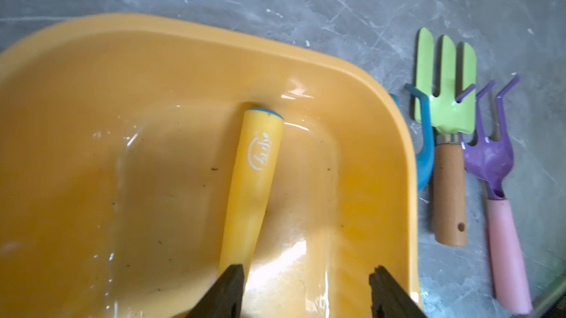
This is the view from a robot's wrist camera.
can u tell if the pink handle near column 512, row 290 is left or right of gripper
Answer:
Right.
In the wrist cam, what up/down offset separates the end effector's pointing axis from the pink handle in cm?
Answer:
Down: 11.2 cm.
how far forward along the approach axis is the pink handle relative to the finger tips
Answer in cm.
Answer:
6.6 cm.
